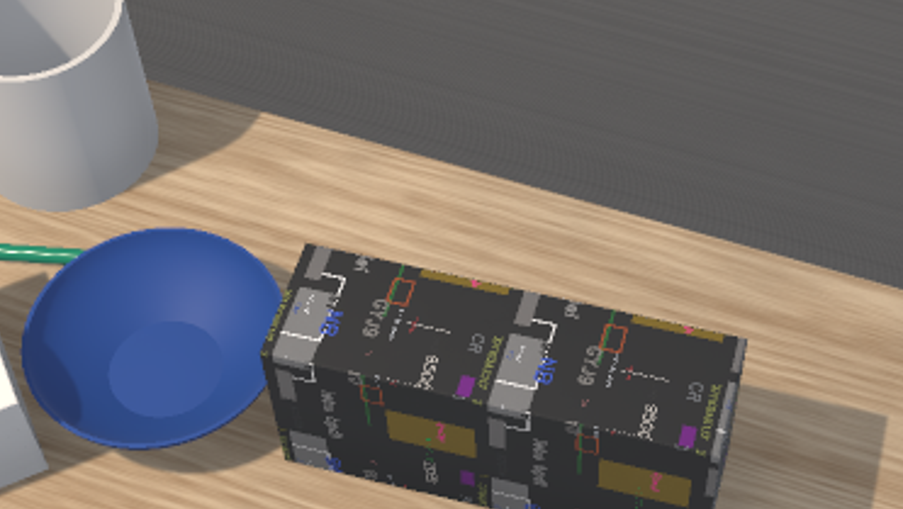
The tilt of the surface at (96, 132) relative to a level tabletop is 90°.
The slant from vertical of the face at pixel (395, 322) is 90°.
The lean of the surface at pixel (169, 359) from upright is 90°.
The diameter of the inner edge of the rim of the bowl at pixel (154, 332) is 4.0 inches.
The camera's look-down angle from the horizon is 54°.
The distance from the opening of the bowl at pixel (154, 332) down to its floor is 1.0 inches.
